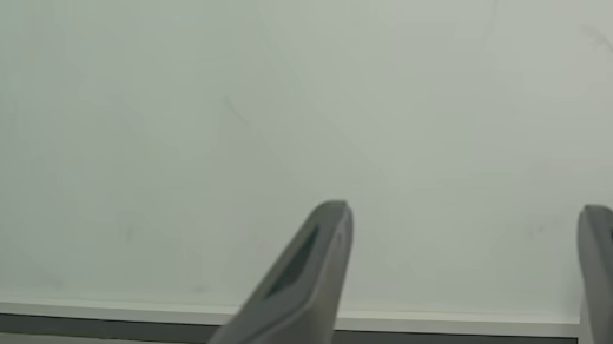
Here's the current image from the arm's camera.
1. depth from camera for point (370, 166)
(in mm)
Roughly 704 mm.
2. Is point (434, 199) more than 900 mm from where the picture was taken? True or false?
false
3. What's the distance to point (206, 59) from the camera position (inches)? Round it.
Somewhere near 29 in.
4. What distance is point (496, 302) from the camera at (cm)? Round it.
That's 72 cm.
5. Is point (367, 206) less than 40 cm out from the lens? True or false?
false
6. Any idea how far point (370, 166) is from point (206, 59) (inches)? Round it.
I get 9 in.
